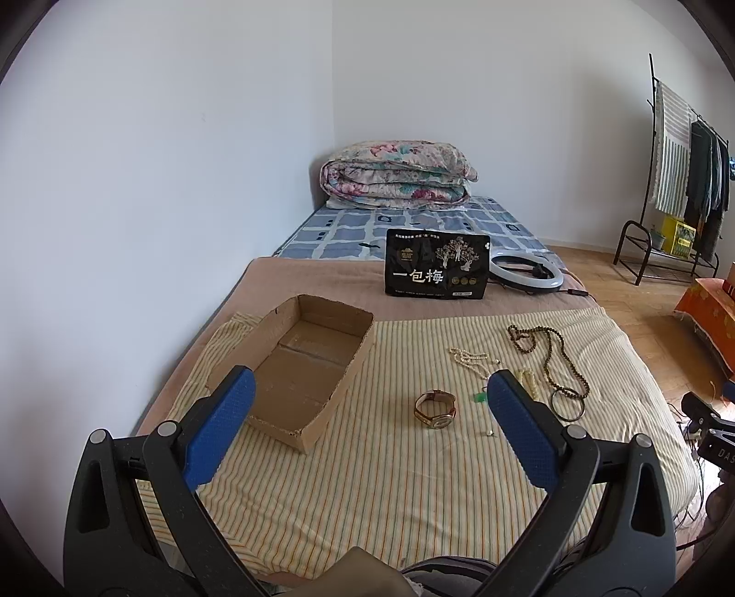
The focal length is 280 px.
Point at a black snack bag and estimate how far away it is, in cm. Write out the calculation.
Pixel: (427, 264)
Edges: (385, 261), (489, 267)
Size in the image = √((489 − 385)² + (267 − 261)²) = 104 px
True size ≈ 23.7 cm
Depth = focal length × true size / size in the image = 280 × 23.7 / 104 = 63.8 cm
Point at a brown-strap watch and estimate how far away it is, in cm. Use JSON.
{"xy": [440, 421], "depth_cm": 35.3}
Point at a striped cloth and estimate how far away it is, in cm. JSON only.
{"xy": [384, 483], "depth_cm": 28.9}
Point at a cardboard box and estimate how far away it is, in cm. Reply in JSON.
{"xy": [307, 349], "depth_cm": 48.5}
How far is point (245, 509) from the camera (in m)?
0.243
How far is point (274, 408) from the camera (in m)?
0.378
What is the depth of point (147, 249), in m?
0.381
